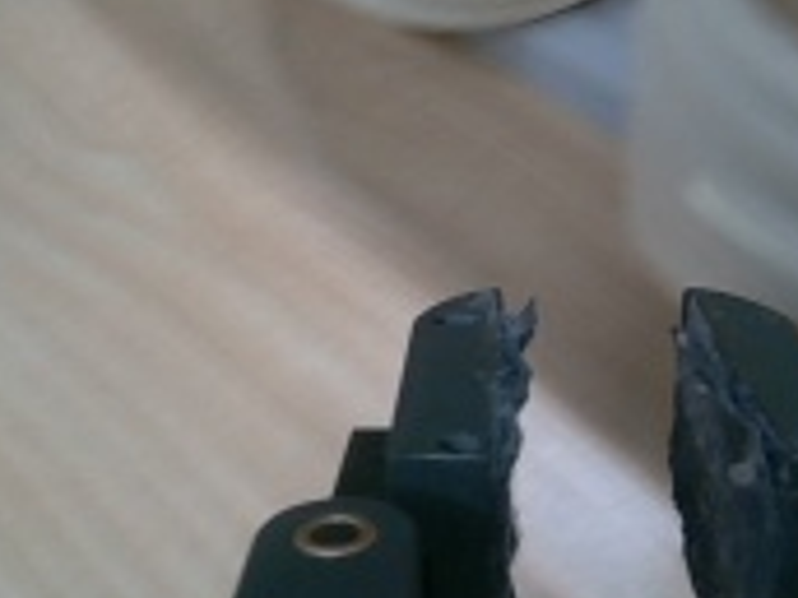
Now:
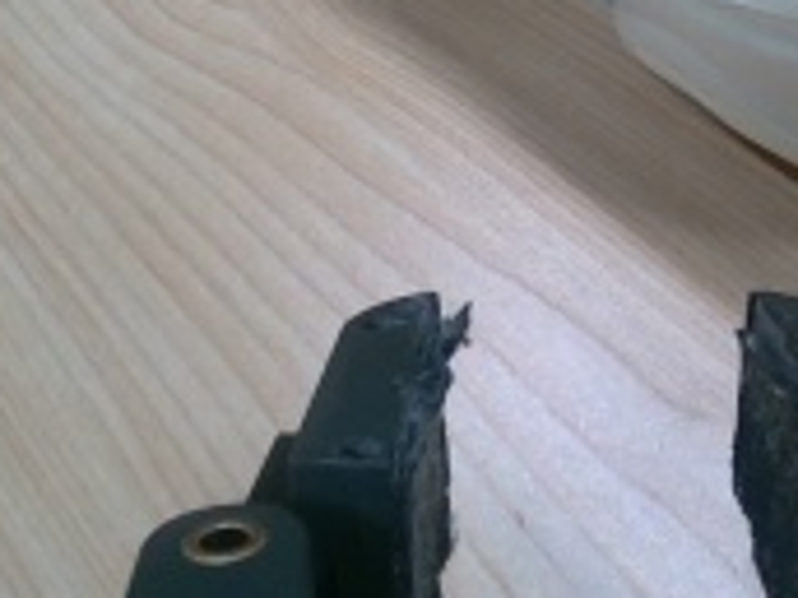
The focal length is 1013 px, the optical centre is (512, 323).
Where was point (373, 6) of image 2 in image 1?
[293, 146]
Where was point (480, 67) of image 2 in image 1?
[441, 237]
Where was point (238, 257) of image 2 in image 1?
[136, 551]
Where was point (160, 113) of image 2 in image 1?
[21, 320]
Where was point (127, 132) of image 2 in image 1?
out of view
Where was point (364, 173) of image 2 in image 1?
[297, 411]
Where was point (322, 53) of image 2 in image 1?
[230, 220]
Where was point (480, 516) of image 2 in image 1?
out of view
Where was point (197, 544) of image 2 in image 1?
on the gripper
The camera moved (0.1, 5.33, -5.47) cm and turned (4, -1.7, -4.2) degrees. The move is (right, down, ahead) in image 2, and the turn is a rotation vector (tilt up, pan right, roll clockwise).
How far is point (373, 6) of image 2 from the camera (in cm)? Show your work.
In image 1: (293, 146)
Lens distortion: small
Corrected for the turn = (293, 146) rotated by (-4, 1.7, 4.2) degrees = (337, 205)
Disparity in y = 205 - 6 = 199 px
Pixels from centre = 205 - 323 = -118 px
Depth = (focal length * move down - pixels from centre * move ahead) / disparity = (1013 * 5.33 - (-118) * (-5.47)) / 199 = (5399.29 - 645.46) / 199 = 4753.83 / 199 = 23.9 cm
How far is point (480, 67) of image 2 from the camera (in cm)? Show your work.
In image 1: (441, 237)
Lens distortion: small
Corrected for the turn = (441, 237) rotated by (-4, 1.7, 4.2) degrees = (475, 304)
Disparity in y = 304 - 67 = 237 px
Pixels from centre = 304 - 323 = -19 px
Depth = (focal length * move down - pixels from centre * move ahead) / disparity = (1013 * 5.33 - (-19) * (-5.47)) / 237 = (5399.29 - 103.93) / 237 = 5295.36 / 237 = 22.3 cm
